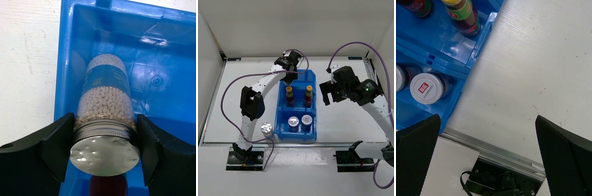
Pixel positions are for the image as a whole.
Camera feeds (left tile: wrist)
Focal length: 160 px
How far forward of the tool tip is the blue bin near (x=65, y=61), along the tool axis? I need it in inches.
Roughly 2 in.
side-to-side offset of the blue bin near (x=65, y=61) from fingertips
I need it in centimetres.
4 cm to the left.
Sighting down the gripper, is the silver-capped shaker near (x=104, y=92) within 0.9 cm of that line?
No.
